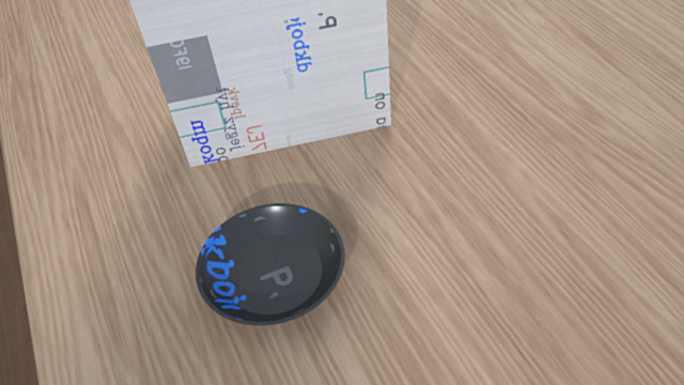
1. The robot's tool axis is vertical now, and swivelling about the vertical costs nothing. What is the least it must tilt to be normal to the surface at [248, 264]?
0 deg
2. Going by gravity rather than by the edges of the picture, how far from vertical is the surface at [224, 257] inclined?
49 deg
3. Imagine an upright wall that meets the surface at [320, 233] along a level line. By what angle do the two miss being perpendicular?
44 deg
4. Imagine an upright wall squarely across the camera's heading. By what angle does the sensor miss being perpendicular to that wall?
43 deg
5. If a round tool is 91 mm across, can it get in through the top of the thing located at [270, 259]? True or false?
False
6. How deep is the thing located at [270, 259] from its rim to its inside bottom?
9 mm
